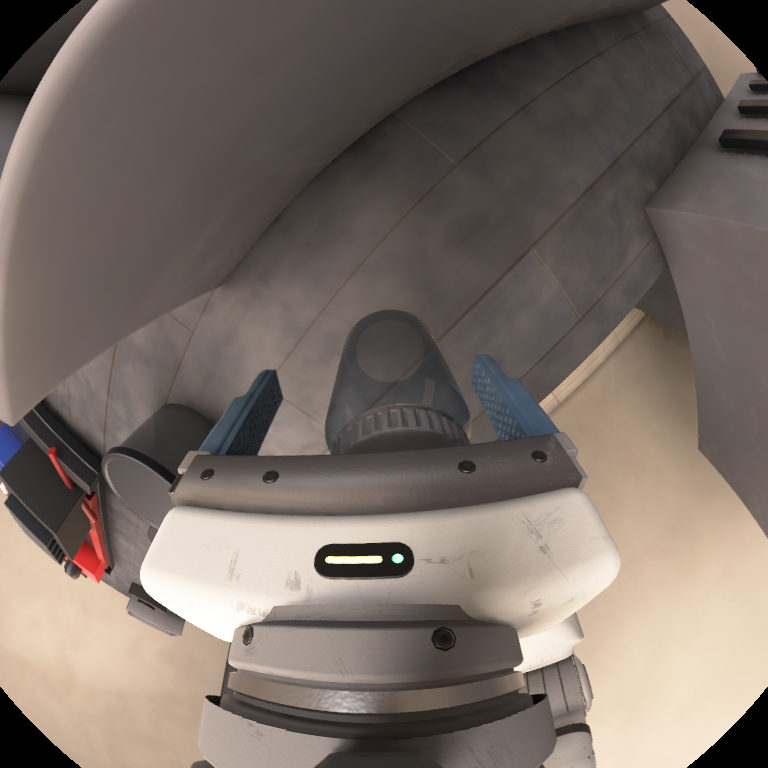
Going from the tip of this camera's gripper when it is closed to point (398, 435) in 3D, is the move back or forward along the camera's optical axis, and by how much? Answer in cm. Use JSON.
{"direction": "back", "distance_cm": 6.7}

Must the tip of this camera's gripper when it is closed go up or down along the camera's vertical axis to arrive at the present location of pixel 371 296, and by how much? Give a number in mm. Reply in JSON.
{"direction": "up", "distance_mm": 58}

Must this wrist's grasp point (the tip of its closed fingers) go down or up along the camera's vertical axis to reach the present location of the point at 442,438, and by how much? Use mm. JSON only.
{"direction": "down", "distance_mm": 22}

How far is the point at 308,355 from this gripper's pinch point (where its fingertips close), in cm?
8.1

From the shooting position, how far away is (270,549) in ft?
0.167

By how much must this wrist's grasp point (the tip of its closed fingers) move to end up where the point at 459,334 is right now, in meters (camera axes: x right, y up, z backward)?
(0.062, 0.034, -0.053)

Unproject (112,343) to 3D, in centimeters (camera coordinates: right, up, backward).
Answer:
(-11.4, 1.7, -8.6)

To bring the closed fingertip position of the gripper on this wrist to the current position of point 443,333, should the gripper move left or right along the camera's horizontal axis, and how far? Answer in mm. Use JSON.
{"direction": "right", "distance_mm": 50}

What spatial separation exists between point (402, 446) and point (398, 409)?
1.4cm

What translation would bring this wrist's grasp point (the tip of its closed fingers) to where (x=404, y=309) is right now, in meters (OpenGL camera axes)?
(0.020, 0.049, -0.042)

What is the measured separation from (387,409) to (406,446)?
16mm

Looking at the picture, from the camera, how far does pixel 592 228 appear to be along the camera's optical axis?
170mm

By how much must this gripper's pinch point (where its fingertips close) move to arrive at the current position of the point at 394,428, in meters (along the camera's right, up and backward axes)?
(0.008, -0.018, 0.068)

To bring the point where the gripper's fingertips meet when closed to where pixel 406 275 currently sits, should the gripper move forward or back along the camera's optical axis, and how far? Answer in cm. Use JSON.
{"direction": "forward", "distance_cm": 3.0}

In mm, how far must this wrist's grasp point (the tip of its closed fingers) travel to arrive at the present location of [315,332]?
76

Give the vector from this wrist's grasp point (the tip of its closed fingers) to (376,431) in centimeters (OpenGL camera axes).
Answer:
(0.3, -2.0, 6.7)

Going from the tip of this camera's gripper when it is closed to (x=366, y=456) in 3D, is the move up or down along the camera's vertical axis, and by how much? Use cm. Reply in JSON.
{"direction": "down", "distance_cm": 2.3}

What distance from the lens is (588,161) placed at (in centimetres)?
14.2

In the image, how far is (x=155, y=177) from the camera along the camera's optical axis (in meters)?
0.046

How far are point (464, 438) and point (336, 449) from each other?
47mm
